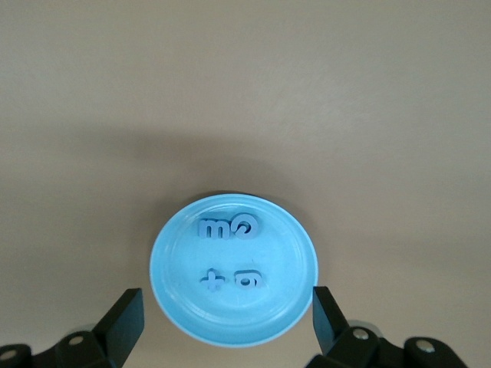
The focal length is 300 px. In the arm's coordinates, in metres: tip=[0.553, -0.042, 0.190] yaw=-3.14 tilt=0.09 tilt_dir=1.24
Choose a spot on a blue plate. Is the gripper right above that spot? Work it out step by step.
Blue plate: at (234, 270)
Spot straight below the gripper: (240, 206)
Gap right in the image ≈ -0.010 m
Gap up in the image ≈ -0.083 m
Image right, in the arm's axes = (cos(yaw), sin(yaw)) = (cos(-3.14), sin(-3.14)) = (-1.000, -0.002)
Image up, in the arm's axes = (-sin(yaw), cos(yaw)) = (0.002, -1.000)
Move = gap right × image right + gap up × image up = -0.010 × (-1.000, -0.002) + (-0.083) × (0.002, -1.000) = (0.010, 0.083) m
Goal = tip + move = (0.553, -0.042) + (0.010, 0.083) = (0.563, 0.041) m
Length of the move = √(0.010² + 0.083²) = 0.084 m
Lined up (within 0.02 m)? 0.084 ≥ 0.02, so no
